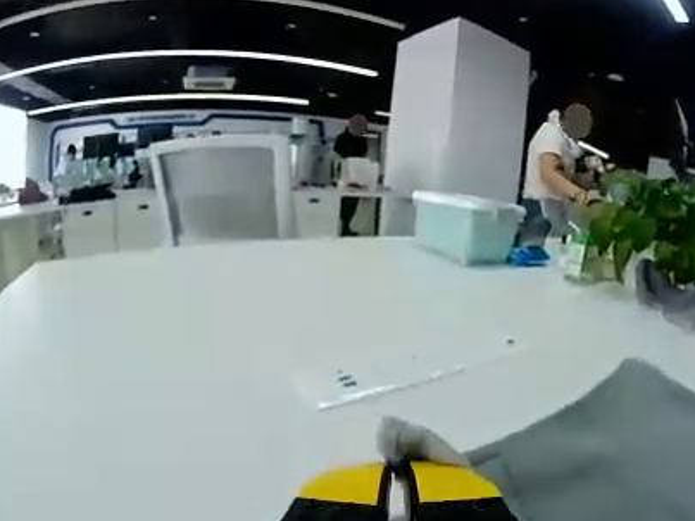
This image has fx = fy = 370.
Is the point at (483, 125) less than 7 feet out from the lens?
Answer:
No.
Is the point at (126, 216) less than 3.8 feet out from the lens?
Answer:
No.
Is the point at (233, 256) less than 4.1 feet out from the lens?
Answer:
Yes.
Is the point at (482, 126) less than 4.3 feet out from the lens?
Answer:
No.
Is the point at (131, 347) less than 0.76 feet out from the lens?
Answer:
No.
